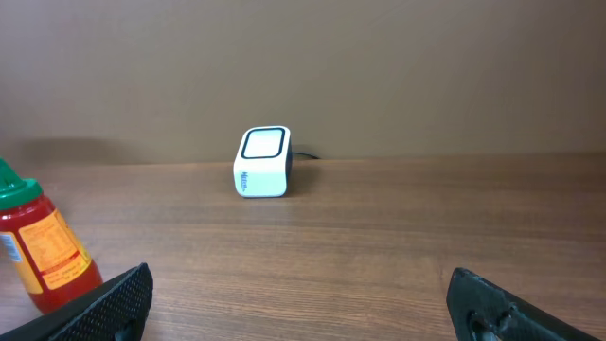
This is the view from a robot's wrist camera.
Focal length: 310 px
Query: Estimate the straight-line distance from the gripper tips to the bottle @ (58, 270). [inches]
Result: 12.8 in
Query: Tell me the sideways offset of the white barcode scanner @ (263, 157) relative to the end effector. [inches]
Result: 2.5 in left
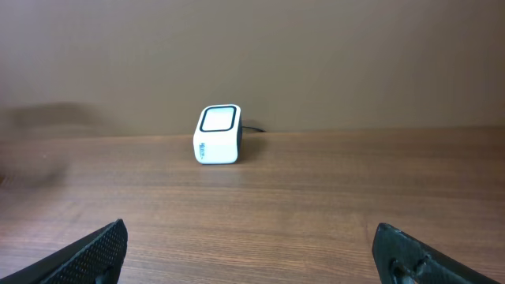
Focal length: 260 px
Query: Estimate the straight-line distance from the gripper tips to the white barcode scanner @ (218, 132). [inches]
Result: 16.7 in
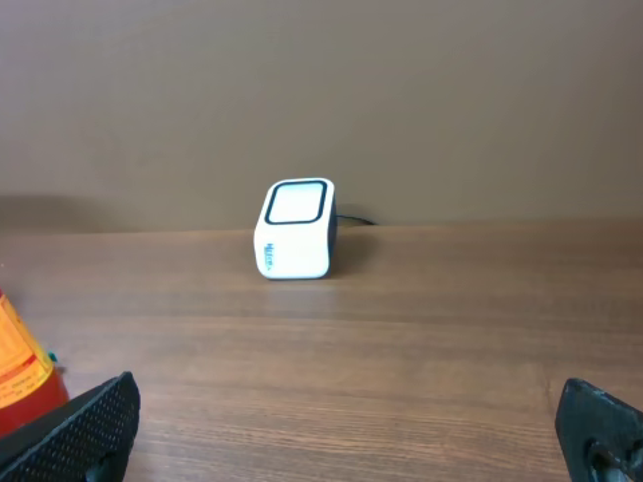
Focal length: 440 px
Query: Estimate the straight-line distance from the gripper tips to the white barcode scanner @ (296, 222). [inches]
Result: 16.9 in
